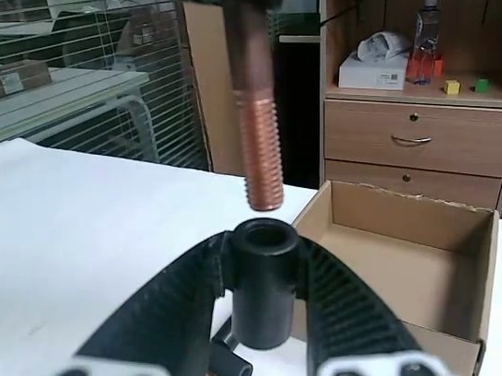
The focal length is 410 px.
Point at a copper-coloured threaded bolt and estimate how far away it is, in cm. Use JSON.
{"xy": [245, 18], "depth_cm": 9.9}
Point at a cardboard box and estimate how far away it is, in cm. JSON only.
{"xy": [423, 252], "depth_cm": 38.7}
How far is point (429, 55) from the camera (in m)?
1.174
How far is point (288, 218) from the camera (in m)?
0.452
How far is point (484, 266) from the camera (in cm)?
30.8
